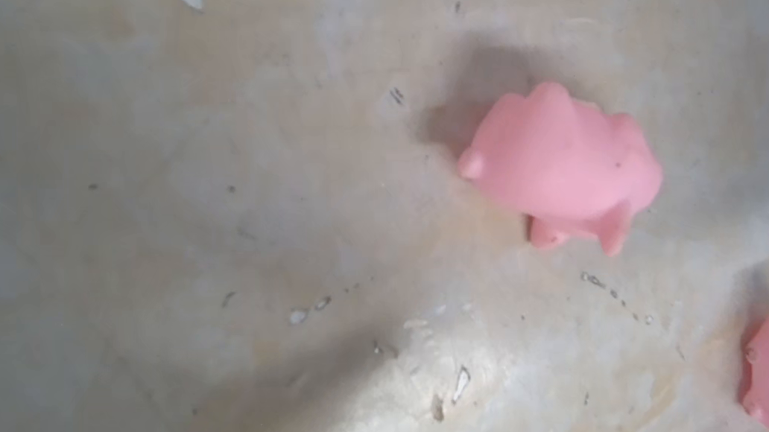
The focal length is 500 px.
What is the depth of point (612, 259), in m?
0.149
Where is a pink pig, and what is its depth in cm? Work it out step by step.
Location: (564, 162)
Endpoints: (485, 117), (633, 214)
Apparent span = √((633 − 485)² + (214 − 117)²) = 177 px
Actual span ≈ 3.9 cm
Depth = focal length × actual span ÷ apparent span = 500 × 3.9 ÷ 177 = 11.0 cm
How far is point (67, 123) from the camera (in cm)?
8.8
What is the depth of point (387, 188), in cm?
11.6
